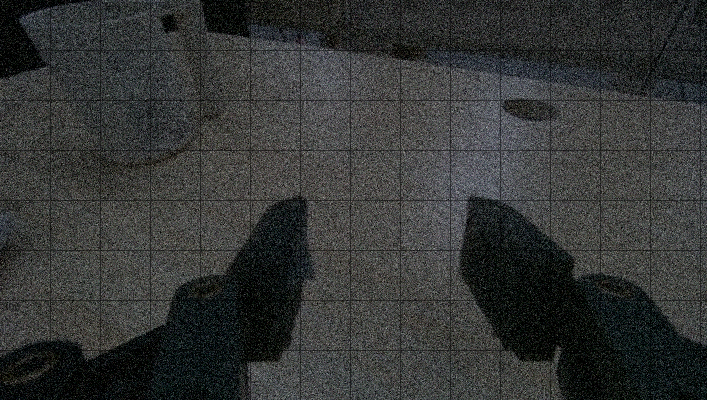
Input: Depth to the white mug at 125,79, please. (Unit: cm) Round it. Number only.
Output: 22
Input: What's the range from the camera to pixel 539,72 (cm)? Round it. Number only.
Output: 203
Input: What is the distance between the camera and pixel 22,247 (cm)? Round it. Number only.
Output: 20
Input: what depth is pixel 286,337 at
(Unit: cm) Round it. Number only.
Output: 8
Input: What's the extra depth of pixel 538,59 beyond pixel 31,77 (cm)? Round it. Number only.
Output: 97
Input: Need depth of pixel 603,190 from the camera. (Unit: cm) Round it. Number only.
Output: 23
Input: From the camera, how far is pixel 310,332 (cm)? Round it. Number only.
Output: 16
